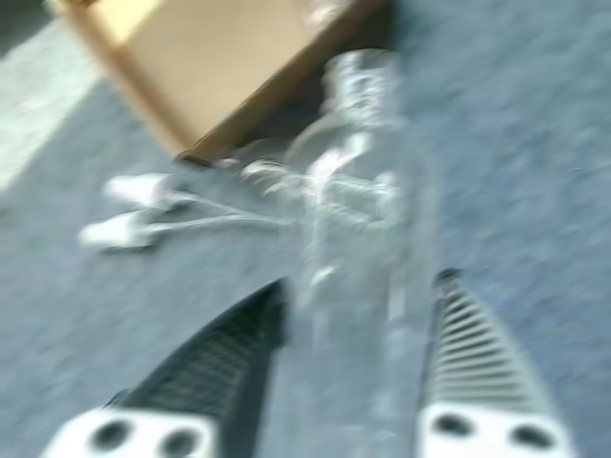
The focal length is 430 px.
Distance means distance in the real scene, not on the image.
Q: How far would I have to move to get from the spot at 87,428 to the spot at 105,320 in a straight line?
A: ~23.2 centimeters
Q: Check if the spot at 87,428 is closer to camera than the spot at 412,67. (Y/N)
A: Y
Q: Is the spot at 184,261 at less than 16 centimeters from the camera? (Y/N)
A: N
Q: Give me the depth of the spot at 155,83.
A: ~27.9 centimeters
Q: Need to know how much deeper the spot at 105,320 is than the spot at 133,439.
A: ~21.3 centimeters
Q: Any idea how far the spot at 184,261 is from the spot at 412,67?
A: ~18.1 centimeters
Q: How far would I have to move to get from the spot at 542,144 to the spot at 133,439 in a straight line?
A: ~23.9 centimeters
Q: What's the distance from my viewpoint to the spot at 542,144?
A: ~23.4 centimeters
